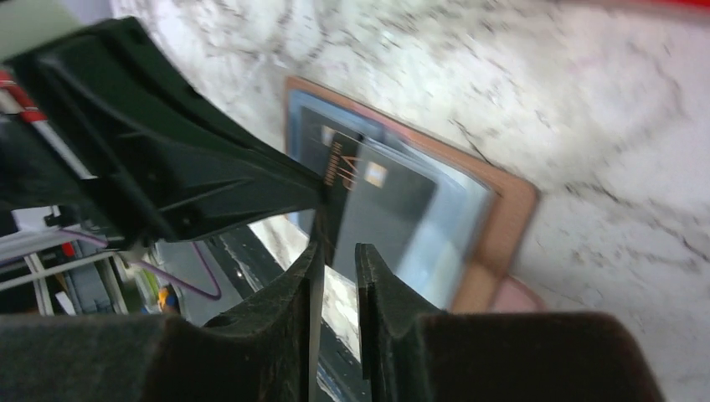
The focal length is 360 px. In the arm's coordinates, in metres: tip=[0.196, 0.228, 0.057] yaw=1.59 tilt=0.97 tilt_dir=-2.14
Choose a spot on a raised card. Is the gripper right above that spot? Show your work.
Raised card: pixel (377, 209)
Going straight down, the gripper lands at: (405, 221)
Error right in the image ≈ -0.016 m
Error up in the image ≈ 0.002 m
Image right, in the arm's axes = (cos(yaw), sin(yaw)) = (cos(1.59), sin(1.59)) = (-0.019, 1.000)
Image up, in the arm's axes = (-sin(yaw), cos(yaw)) = (-1.000, -0.019)
Move = error right × image right + error up × image up = -0.016 × (-0.019, 1.000) + 0.002 × (-1.000, -0.019) = (-0.002, -0.016) m
Target = tip + move = (0.196, 0.228) + (-0.002, -0.016) = (0.194, 0.212) m
Distance to move = √((-0.002)² + (-0.016)²) = 0.016 m
Lined up (within 0.02 m)? 0.016 < 0.02, so yes
